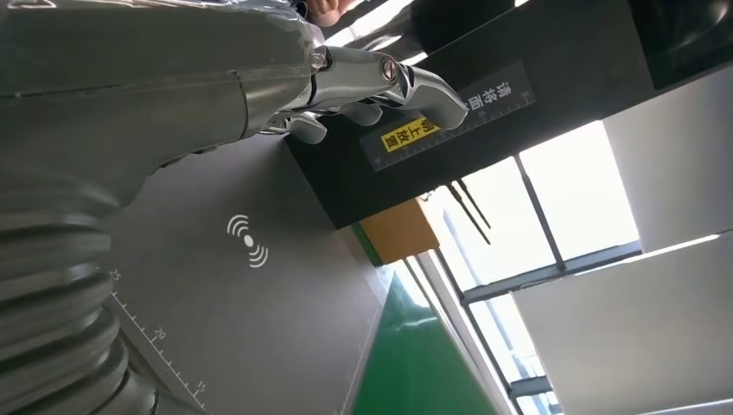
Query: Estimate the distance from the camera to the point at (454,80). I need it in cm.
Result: 41.6
